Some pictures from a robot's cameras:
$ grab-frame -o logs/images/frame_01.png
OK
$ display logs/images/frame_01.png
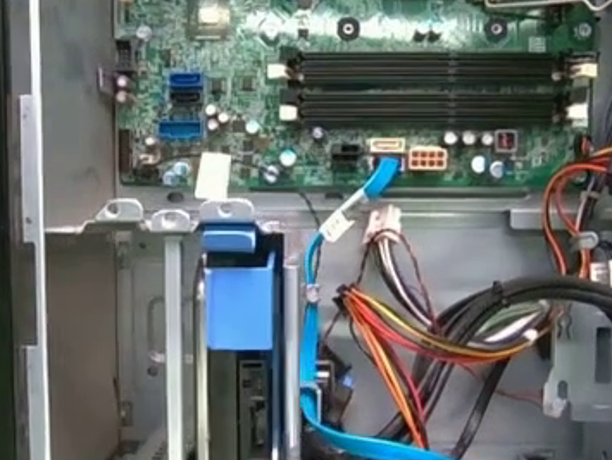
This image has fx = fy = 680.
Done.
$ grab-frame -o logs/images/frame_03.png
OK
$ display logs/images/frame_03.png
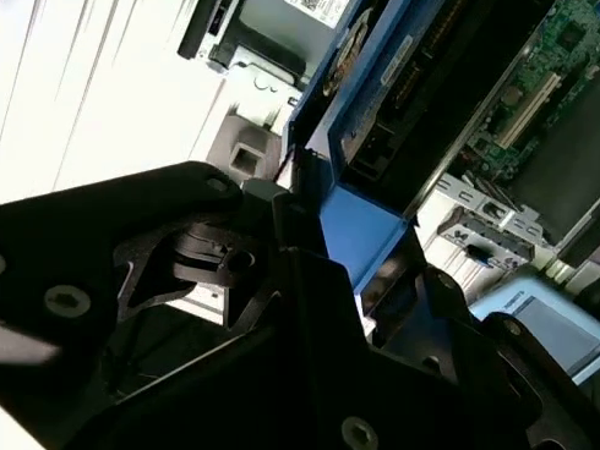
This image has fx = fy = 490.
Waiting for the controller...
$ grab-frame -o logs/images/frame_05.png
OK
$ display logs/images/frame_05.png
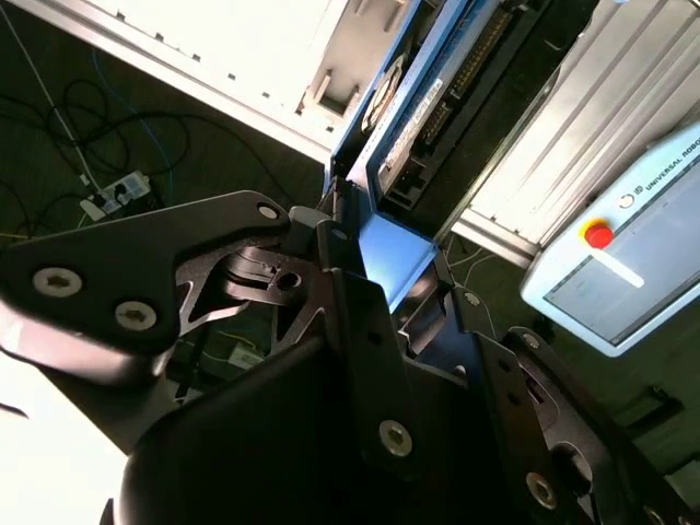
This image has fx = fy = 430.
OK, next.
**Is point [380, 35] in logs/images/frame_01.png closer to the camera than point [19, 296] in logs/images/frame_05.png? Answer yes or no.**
no

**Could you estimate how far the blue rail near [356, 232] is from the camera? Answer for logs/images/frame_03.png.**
0.125 m

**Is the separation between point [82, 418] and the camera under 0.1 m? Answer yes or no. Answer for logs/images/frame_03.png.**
yes

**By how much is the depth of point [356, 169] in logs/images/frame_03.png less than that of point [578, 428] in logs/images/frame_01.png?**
0.241 m

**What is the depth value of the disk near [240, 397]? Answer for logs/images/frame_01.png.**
0.221 m

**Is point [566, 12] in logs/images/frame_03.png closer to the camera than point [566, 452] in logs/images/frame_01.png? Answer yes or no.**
no

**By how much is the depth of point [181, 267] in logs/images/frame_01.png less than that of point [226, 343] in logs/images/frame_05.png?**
1.420 m

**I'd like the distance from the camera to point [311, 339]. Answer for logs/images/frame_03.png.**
0.076 m

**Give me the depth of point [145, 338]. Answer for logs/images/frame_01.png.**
0.373 m

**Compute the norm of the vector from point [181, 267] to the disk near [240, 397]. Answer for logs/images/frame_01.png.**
0.047 m

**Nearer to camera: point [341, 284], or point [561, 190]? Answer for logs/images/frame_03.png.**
point [341, 284]

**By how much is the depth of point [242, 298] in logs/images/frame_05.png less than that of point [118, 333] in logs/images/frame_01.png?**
0.264 m

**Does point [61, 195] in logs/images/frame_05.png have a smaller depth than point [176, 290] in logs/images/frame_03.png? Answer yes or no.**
no

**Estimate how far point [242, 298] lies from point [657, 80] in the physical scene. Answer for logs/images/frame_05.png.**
0.568 m

